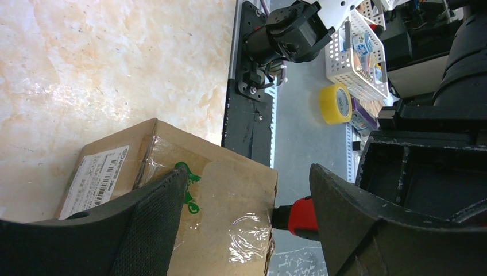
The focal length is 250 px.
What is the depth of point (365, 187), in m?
0.149
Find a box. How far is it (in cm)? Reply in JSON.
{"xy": [222, 245], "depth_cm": 17.0}
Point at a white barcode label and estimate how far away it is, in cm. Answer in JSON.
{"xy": [93, 183], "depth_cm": 18.6}
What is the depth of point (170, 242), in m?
0.122
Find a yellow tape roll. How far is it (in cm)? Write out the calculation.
Location: (335, 100)
Edges: (332, 85), (338, 123)
Span in the image = sqrt((338 - 332)^2 + (123 - 85)^2) = 38 px
Physical span ≈ 10.2 cm
Depth = focal length * physical span / span in the image = 250 * 10.2 / 38 = 67.1 cm
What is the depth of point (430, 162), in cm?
13.1
